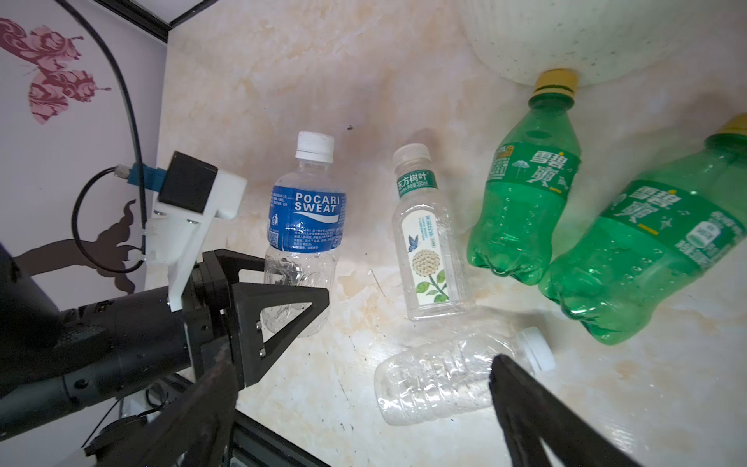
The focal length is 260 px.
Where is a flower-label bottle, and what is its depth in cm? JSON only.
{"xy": [428, 250], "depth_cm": 23.0}
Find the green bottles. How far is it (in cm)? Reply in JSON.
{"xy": [522, 202], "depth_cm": 20.0}
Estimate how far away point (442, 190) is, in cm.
28.9
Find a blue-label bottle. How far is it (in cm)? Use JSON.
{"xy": [307, 218], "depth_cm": 19.6}
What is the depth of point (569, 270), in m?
0.195
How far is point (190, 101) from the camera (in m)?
0.555
